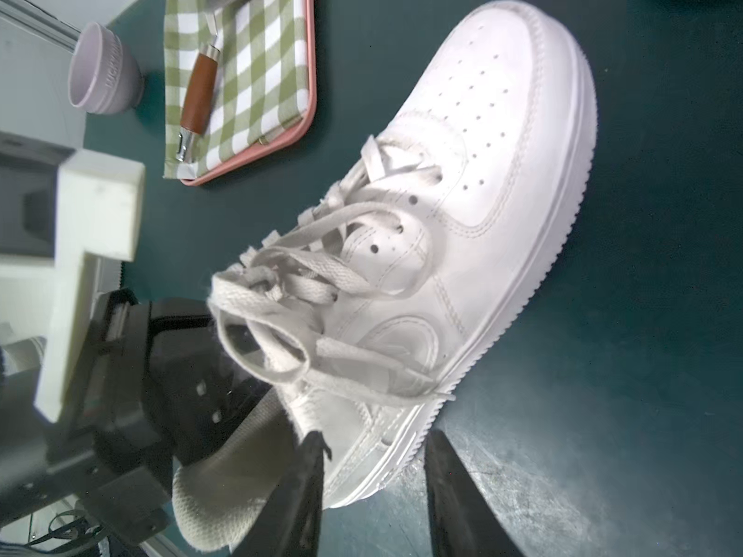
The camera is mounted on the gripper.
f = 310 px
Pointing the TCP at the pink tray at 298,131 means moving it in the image up.
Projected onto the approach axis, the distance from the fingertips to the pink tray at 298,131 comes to twenty-four centimetres.
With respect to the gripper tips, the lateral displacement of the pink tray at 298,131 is six centimetres to the left.
